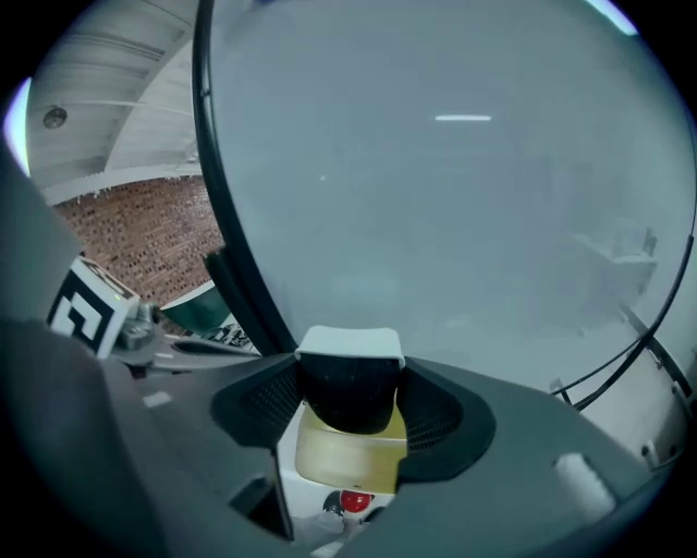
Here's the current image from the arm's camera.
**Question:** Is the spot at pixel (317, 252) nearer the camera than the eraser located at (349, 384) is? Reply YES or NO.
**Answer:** NO

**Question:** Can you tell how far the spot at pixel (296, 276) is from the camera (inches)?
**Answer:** Depth: 4 in.

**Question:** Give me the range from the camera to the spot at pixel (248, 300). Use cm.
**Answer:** Somewhere near 12 cm.

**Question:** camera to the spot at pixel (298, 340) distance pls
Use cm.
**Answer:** Maybe 13 cm.

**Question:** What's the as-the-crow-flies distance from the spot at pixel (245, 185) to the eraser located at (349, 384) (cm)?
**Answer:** Looks like 13 cm.

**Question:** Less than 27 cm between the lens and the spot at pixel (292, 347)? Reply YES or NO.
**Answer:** YES

